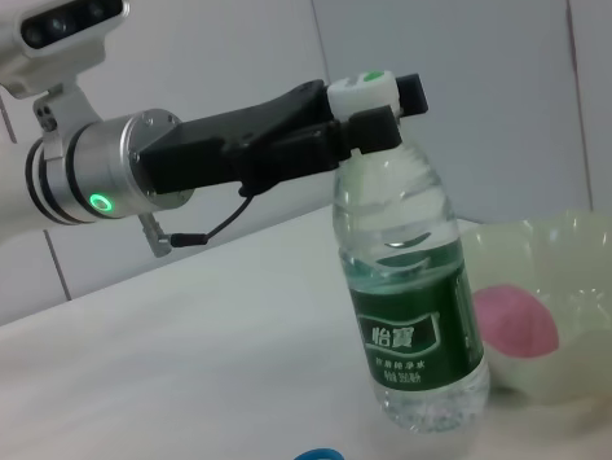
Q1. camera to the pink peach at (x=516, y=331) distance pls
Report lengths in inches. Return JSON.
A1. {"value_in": 18.5}

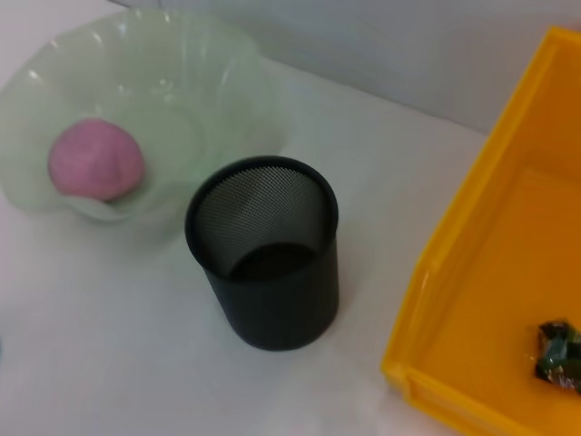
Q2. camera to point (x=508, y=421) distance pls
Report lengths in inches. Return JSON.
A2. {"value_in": 10.3}

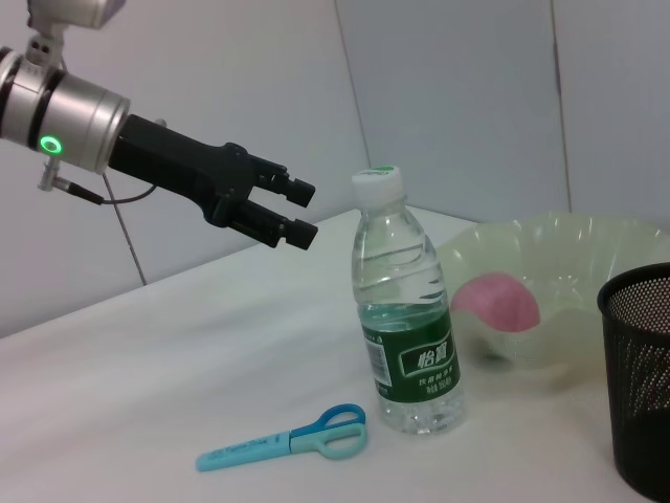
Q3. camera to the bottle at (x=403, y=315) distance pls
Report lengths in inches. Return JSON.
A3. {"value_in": 15.4}

